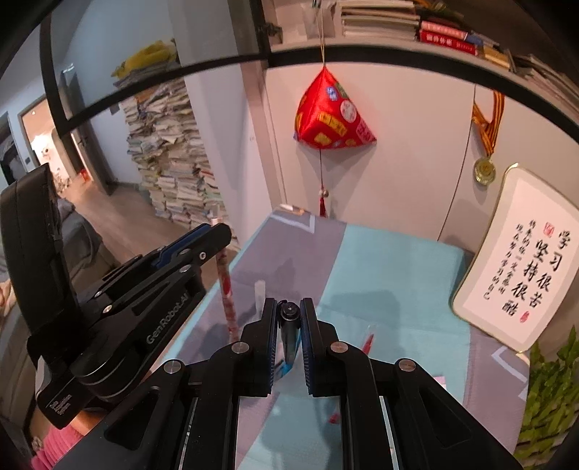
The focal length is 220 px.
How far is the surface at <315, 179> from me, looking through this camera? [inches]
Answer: 25.2 inches or so.
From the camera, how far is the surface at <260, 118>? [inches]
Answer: The camera is 21.4 inches from the surface at <260, 118>.
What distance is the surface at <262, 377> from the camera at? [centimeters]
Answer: I'd estimate 6.7 centimeters.
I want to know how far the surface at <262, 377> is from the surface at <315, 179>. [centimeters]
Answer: 63.2 centimeters
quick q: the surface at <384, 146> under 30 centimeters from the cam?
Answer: no
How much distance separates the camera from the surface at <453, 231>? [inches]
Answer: Estimated at 20.2 inches.
